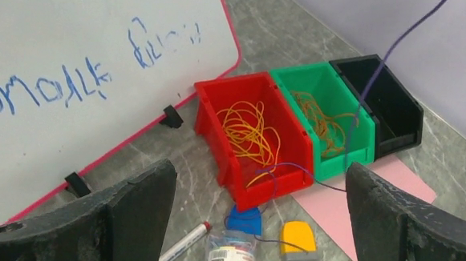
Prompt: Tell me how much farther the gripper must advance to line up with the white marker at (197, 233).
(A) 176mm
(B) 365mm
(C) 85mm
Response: C

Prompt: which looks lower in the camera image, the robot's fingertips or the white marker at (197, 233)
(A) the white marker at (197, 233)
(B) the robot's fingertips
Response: A

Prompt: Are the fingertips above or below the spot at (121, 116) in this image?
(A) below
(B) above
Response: A

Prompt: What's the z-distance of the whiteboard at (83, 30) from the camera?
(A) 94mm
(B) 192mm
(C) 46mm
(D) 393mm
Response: D

